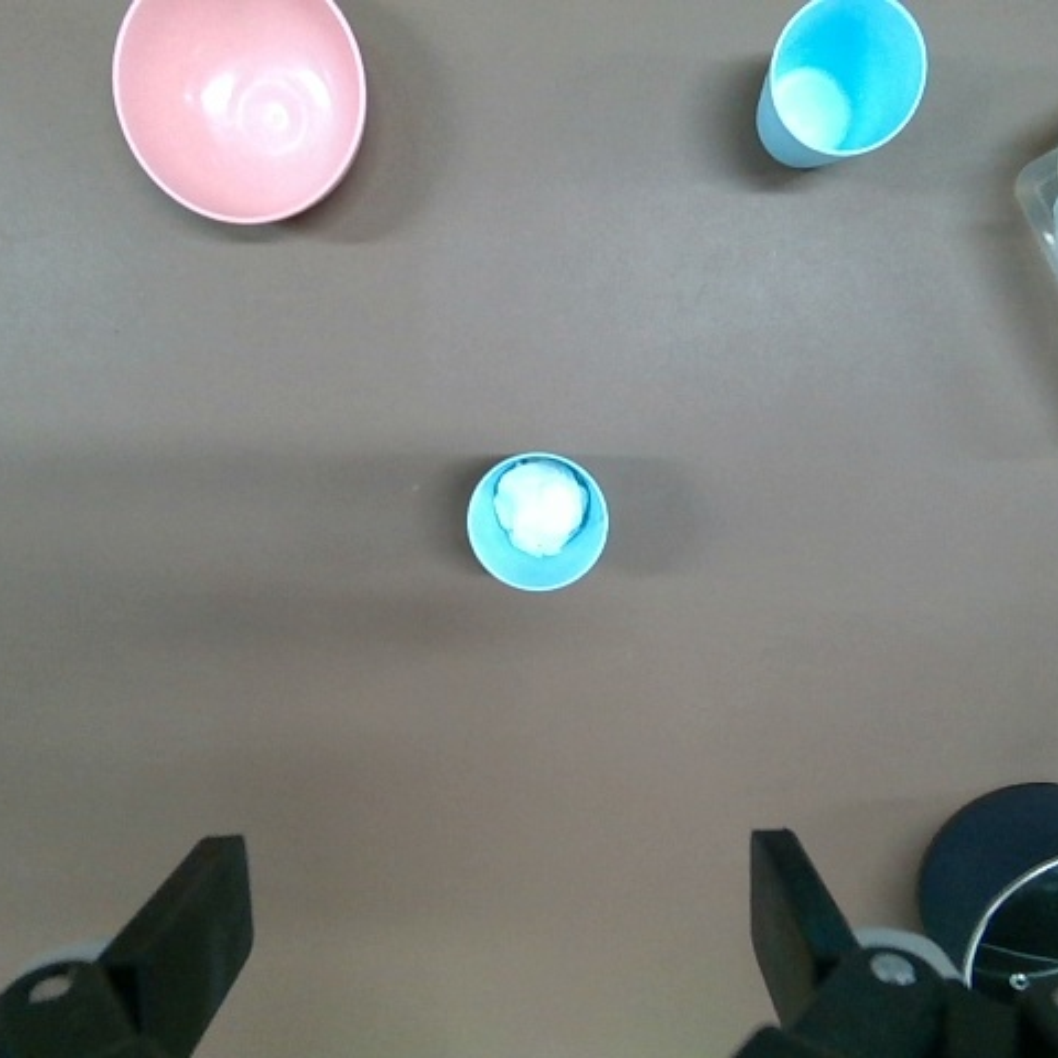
check: width of the cup @ 501,530 < 3.8 cm?
No.
Work out how far the cup @ 501,530 is from the camera's viewpoint. Give it in cm.
53 cm.
